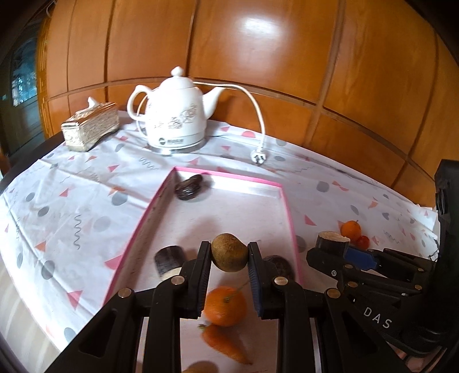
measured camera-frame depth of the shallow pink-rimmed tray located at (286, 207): 249 mm.
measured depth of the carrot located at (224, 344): 116 mm.
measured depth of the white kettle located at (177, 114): 322 mm.
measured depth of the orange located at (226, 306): 130 mm.
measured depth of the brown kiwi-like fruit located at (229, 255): 105 mm.
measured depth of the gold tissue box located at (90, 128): 343 mm.
